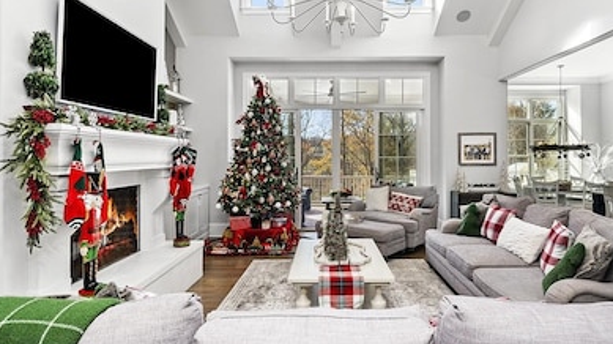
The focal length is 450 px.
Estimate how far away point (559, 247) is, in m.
3.316
